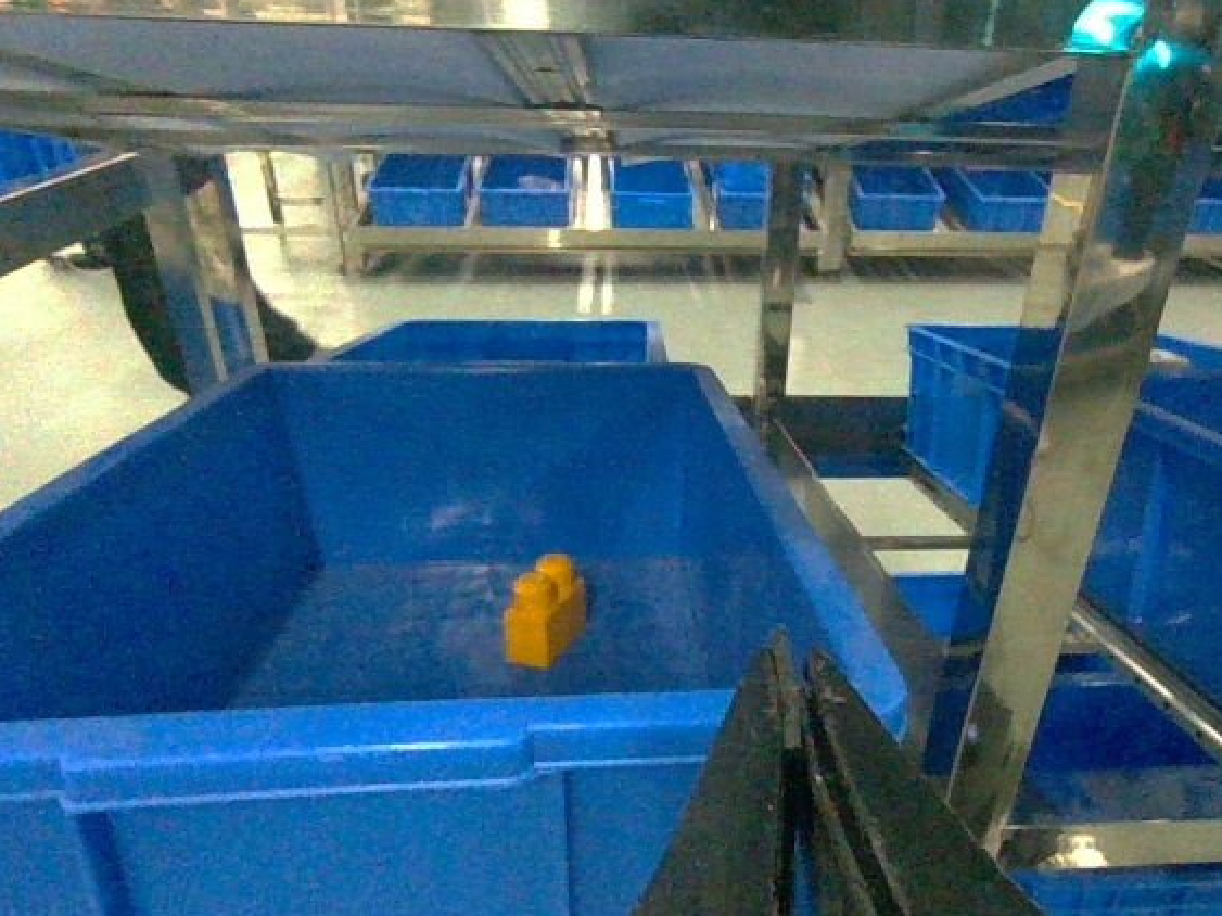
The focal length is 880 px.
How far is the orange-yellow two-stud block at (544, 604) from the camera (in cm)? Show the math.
Actual size ≈ 7.4 cm
Edge pixels: (544, 556), (544, 667)
Size in pixels = 667 − 556 = 111 px
Distance = focal length × actual size / size in pixels = 880 × 7.4 / 111 = 58.7 cm
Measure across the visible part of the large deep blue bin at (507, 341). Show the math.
Actual size ≈ 33.3 cm
Edge pixels: (354, 341), (663, 341)
Size in pixels = 663 − 354 = 309 px
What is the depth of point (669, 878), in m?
0.067
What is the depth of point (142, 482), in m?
0.471
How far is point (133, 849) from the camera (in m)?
0.248
